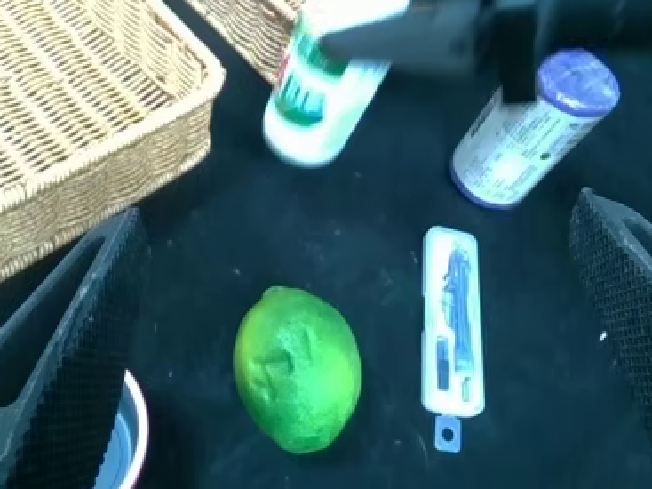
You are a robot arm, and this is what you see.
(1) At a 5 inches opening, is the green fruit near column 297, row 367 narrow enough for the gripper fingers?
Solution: Yep.
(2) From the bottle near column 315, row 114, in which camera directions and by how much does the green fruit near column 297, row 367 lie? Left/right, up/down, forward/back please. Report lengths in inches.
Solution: 0.3 inches left; 5.0 inches down; 1.2 inches back.
